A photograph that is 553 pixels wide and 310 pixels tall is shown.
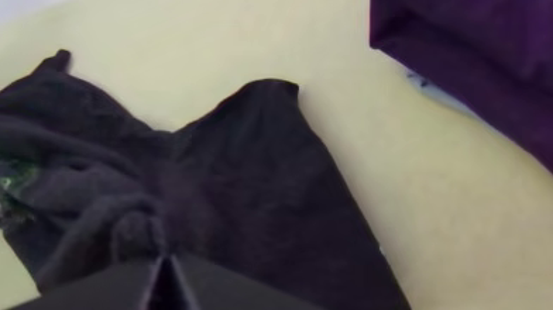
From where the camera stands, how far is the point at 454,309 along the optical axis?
0.25 meters

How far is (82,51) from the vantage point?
1.662 feet

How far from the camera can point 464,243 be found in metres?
0.26

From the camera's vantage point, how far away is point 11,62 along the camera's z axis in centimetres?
56.1

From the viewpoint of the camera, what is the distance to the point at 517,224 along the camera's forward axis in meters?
0.26

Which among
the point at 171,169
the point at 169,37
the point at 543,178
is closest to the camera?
the point at 543,178

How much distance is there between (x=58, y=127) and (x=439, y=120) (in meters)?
0.33

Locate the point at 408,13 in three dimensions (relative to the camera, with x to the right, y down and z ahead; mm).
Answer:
(89, -90, 299)

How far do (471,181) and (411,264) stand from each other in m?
0.06

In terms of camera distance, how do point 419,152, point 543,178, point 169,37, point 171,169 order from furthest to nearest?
point 169,37
point 171,169
point 419,152
point 543,178

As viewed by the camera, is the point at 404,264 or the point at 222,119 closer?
the point at 404,264

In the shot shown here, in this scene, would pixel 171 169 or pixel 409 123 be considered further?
pixel 171 169

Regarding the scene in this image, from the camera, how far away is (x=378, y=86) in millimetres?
343

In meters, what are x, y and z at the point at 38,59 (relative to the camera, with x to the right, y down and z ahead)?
(-0.287, -0.118, 0.534)

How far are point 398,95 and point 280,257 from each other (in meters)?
0.14

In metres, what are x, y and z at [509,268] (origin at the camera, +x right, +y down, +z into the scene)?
(0.134, 0.063, 0.246)

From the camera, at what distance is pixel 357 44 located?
372mm

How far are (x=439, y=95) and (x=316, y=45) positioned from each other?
0.372 feet

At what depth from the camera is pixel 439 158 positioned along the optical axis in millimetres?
298

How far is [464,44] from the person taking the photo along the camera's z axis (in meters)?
0.28

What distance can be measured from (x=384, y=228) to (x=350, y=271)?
36mm

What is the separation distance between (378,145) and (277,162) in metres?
0.07
